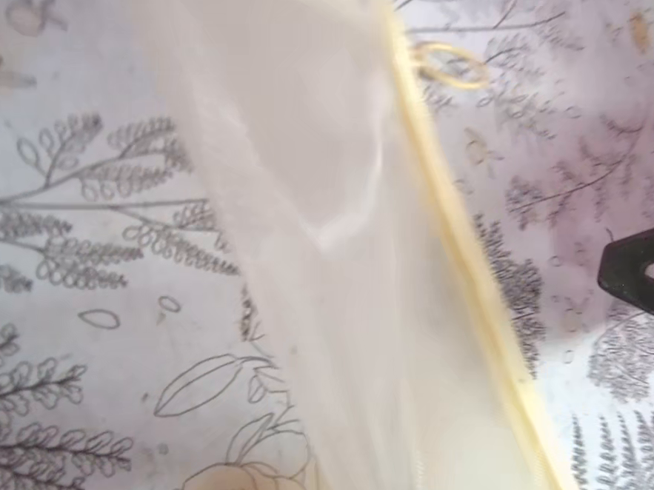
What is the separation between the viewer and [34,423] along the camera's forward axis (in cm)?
10.1

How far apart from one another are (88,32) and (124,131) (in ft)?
0.07

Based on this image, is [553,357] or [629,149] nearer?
[553,357]

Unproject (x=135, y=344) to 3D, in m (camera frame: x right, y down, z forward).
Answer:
(-0.038, 0.020, 0.110)

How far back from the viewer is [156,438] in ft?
0.35

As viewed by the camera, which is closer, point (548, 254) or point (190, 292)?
point (190, 292)

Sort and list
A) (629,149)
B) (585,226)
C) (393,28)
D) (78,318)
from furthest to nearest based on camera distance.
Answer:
(629,149), (585,226), (393,28), (78,318)

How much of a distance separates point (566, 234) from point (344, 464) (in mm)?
120

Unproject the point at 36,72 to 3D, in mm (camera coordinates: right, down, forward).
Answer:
(-54, -30, 113)

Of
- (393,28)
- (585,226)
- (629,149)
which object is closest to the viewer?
(393,28)

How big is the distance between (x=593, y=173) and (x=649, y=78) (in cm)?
7.6

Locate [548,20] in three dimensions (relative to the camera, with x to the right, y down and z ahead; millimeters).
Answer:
(90, -85, 195)

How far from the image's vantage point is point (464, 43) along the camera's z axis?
171 millimetres

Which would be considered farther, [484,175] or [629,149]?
[629,149]

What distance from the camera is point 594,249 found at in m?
0.19

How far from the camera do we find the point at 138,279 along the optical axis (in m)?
0.11

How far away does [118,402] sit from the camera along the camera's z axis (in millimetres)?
107

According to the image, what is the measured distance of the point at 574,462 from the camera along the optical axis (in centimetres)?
16.2

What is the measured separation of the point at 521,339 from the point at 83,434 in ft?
0.41

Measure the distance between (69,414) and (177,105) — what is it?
0.212 ft

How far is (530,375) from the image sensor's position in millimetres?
158

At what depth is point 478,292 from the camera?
154mm

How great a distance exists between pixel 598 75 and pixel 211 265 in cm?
18.4
